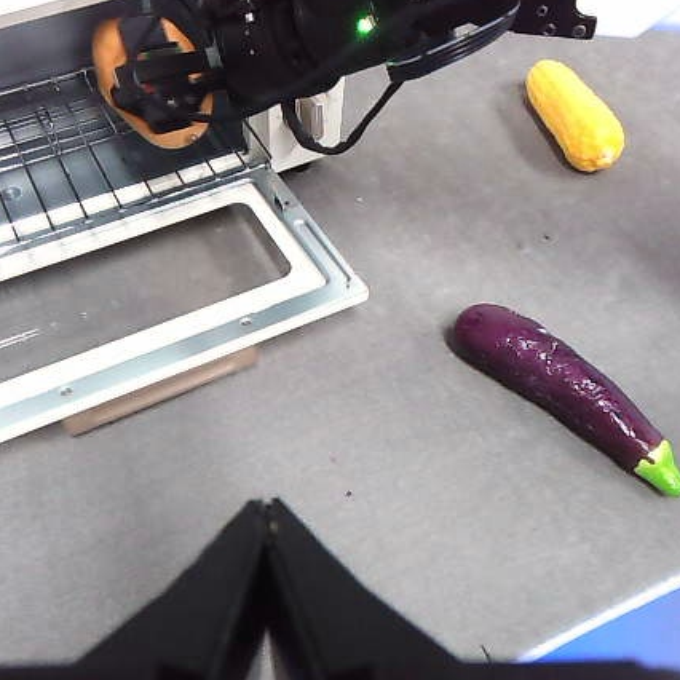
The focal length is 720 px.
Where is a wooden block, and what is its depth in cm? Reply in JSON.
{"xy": [160, 396], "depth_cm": 48.9}
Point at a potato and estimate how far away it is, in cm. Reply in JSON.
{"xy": [110, 55], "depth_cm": 45.5}
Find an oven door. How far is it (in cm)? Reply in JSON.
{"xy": [126, 304], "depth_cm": 53.9}
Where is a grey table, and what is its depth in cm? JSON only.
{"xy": [412, 473], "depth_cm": 45.6}
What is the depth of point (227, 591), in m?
0.094
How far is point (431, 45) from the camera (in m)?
0.354
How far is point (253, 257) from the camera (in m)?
0.563
